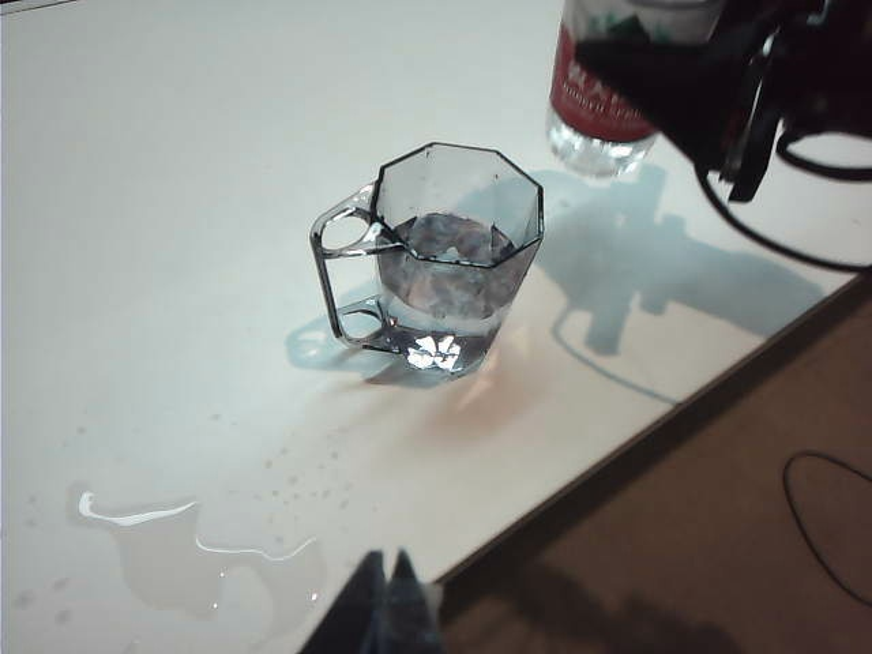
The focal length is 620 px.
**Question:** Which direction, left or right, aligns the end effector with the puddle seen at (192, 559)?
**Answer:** left

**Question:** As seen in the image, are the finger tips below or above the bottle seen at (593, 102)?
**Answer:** below

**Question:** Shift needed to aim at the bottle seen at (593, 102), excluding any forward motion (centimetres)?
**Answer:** right by 8.3 cm / up by 2.5 cm

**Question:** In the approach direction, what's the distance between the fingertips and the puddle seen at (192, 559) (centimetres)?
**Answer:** 12.9 cm

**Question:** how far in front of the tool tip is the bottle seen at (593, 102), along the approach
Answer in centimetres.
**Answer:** 27.7 cm

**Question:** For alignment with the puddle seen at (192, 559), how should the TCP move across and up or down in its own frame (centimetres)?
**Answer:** left by 10.7 cm / down by 14.7 cm

